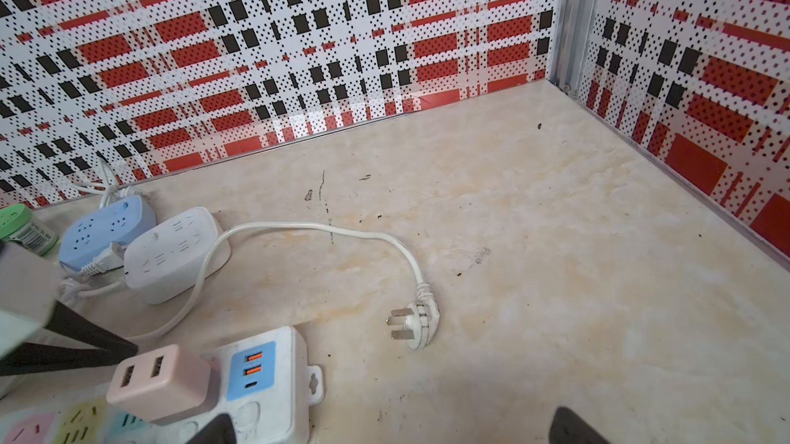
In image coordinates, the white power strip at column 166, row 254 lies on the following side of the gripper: left.
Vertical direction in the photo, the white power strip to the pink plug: down.
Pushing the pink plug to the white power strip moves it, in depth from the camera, farther
